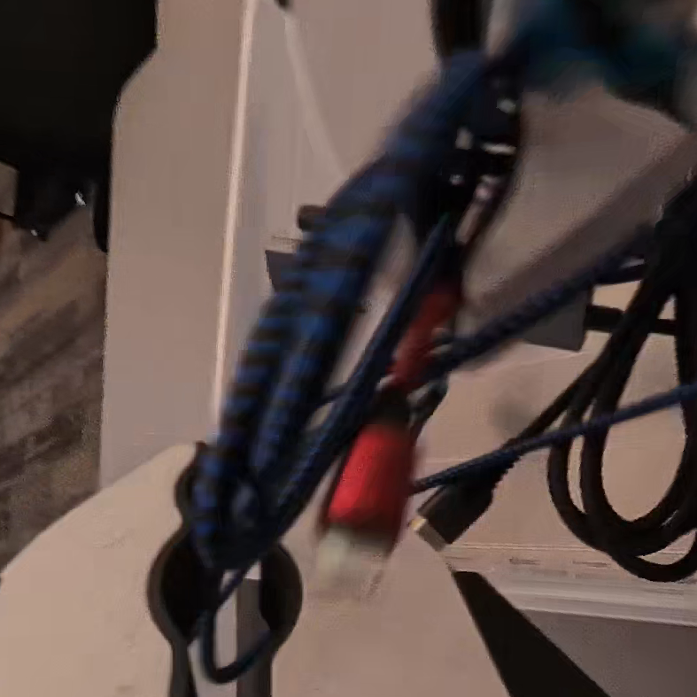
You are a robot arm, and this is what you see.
[INFO] depth at pixel (278, 569) (inches): 3.7
[INFO] camera range to pixel (37, 121) (inches): 27.2
[INFO] pixel (590, 530) or pixel (43, 458) in front: pixel (590, 530)
[INFO] less depth (pixel (118, 132) vs pixel (100, 290)): pixel (118, 132)
[INFO] pixel (304, 554) camera range (inches): 3.7
